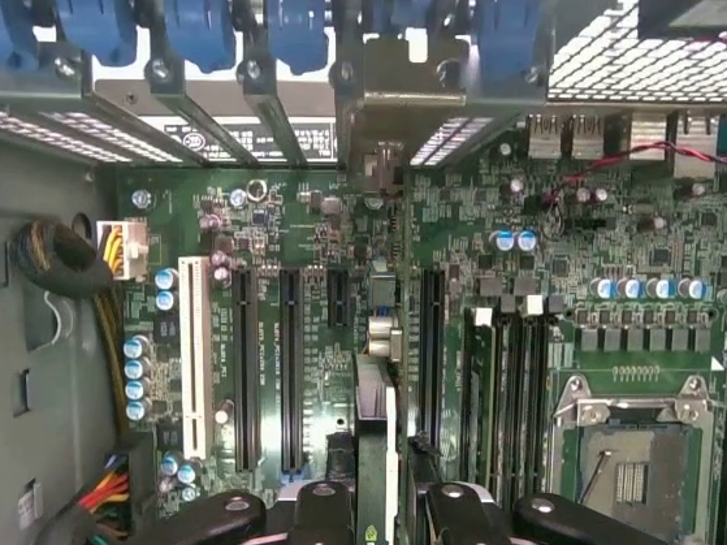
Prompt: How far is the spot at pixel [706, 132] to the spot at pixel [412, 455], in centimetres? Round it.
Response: 17 cm

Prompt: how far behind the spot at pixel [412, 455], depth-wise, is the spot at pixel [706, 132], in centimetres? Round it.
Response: 6 cm

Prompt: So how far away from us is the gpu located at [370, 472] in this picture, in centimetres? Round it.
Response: 13 cm

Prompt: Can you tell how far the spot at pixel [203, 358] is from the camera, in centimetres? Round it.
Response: 21 cm

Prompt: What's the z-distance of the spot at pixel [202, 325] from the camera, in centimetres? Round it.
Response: 21 cm

